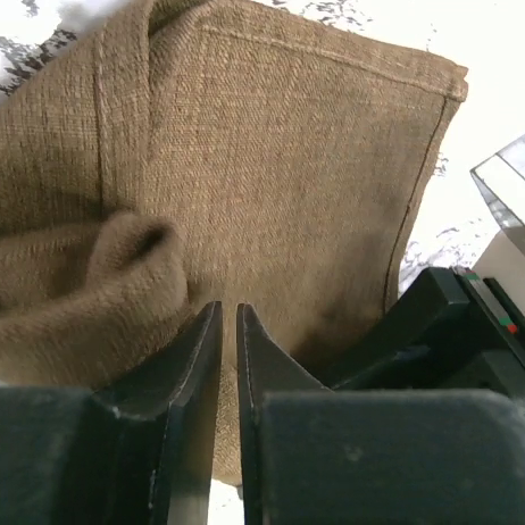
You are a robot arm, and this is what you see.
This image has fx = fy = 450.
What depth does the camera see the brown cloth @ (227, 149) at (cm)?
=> 13.7 cm
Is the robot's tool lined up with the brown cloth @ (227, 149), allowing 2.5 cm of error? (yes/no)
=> No
